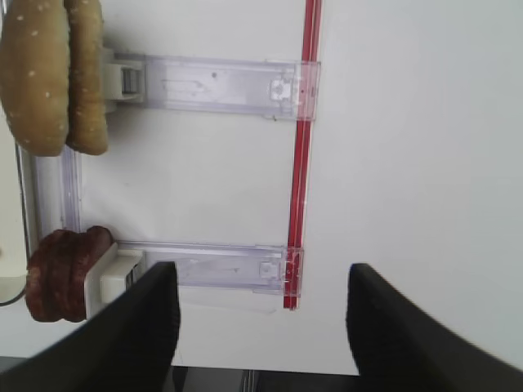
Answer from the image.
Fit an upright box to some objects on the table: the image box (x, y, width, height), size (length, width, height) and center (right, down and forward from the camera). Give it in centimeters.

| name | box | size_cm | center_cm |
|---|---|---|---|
| clear plastic rail | [115, 55, 205, 66] | [13.0, 3.7, 2.4] | [-2.7, -7.0, 25.5] |

